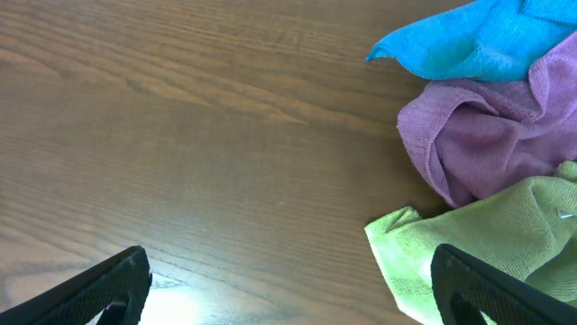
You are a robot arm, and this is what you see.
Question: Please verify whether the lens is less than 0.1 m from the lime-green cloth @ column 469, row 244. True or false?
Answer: false

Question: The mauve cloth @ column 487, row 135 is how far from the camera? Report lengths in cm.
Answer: 25.3 cm

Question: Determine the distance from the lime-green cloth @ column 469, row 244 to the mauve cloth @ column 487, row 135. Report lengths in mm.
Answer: 95 mm

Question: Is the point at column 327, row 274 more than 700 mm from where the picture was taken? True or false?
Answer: false

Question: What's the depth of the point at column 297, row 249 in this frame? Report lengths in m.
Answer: 0.278 m

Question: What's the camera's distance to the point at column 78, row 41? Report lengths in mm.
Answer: 341 mm

